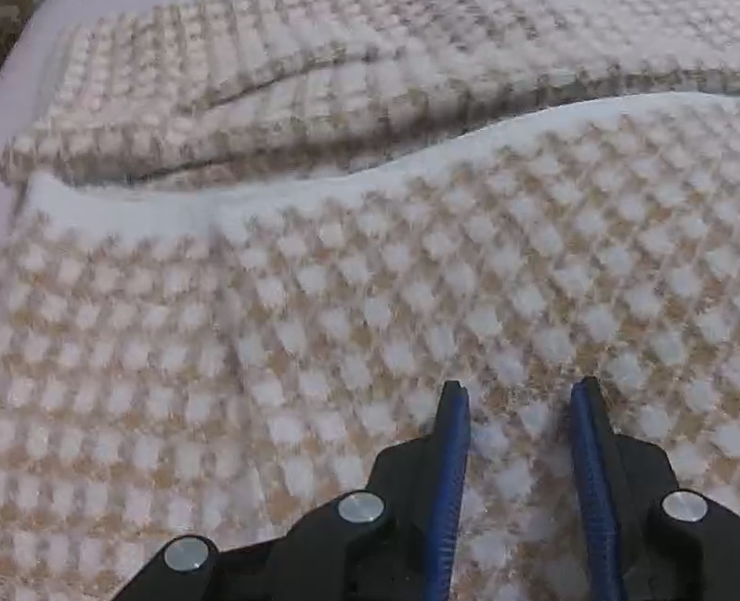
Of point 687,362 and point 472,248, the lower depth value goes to point 687,362.
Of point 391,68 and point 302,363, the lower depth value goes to point 302,363.
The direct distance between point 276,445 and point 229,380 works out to 2.6 centimeters.
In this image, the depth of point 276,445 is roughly 13.0 centimeters.
